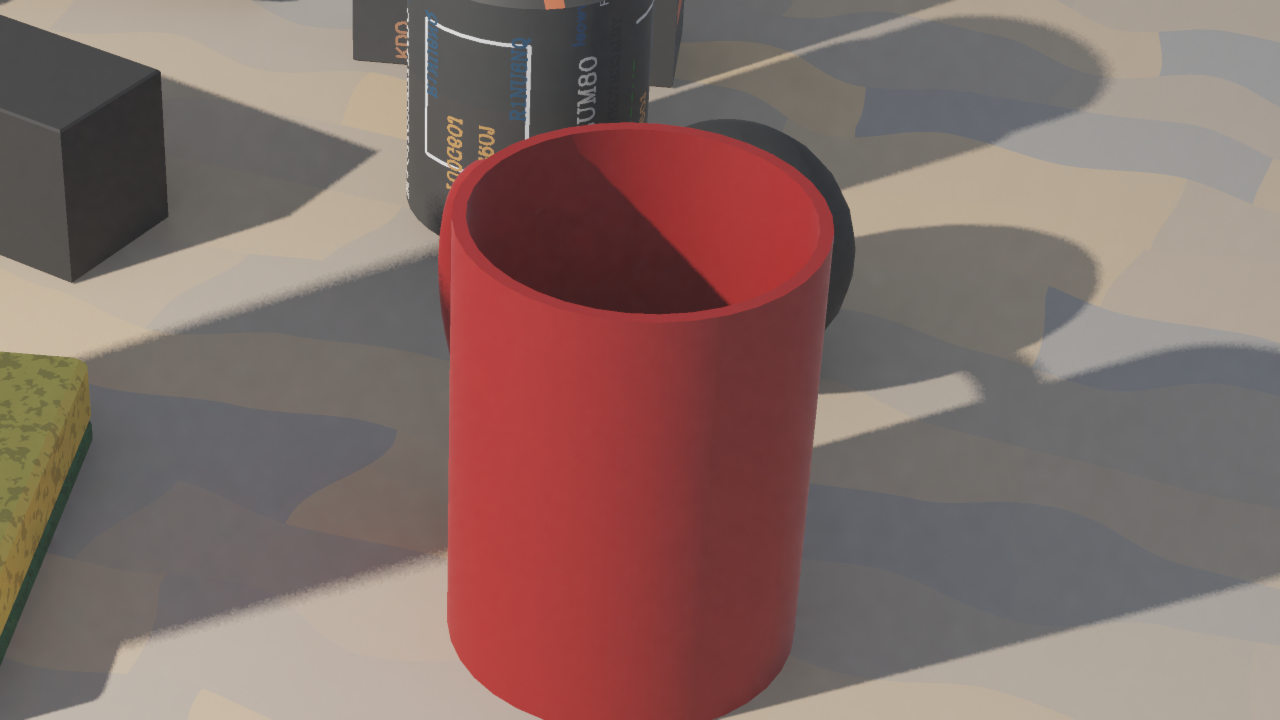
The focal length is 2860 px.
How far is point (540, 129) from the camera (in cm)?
76.2
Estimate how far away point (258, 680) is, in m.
0.642
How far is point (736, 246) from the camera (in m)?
0.645
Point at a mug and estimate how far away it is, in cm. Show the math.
Position in the image: (630, 421)
Opposite edges: (449, 421), (815, 421)
Size in pixels = 815 - 449 = 366 px
True size ≈ 7.9 cm
Depth = focal length × true size / size in pixels = 2860 × 7.9 / 366 = 61.7 cm
